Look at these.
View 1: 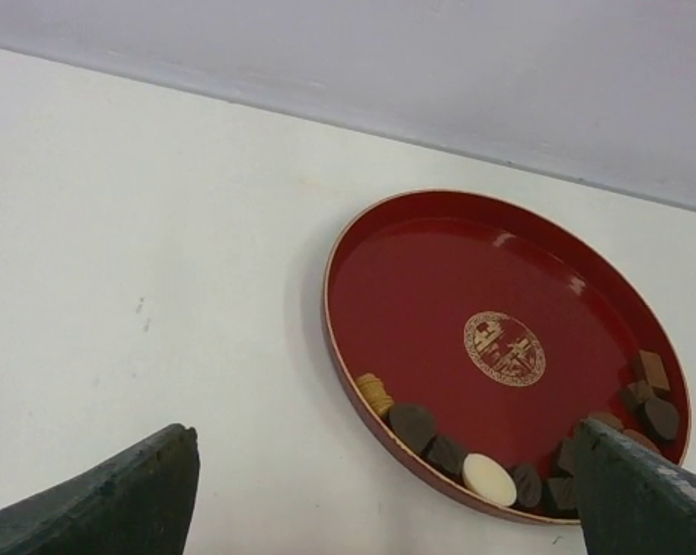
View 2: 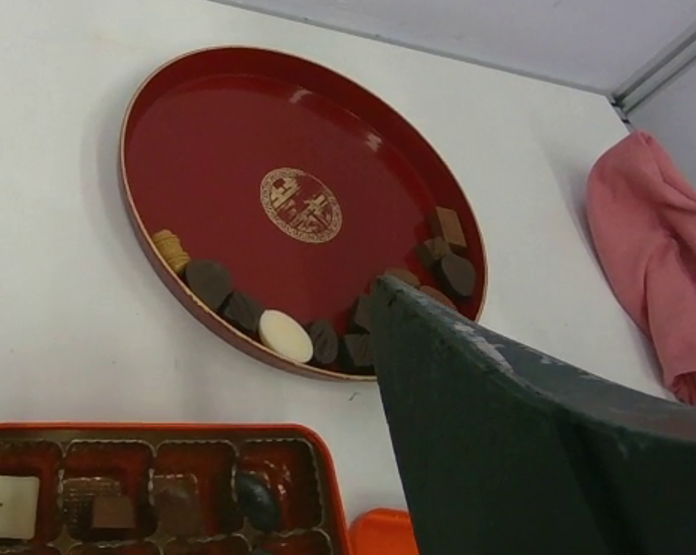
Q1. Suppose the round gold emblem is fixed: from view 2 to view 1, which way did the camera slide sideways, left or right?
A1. Left

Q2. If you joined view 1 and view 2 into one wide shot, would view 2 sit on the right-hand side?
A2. Yes

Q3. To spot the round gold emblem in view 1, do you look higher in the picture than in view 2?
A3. No

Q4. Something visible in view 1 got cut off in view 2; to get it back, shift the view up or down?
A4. Up

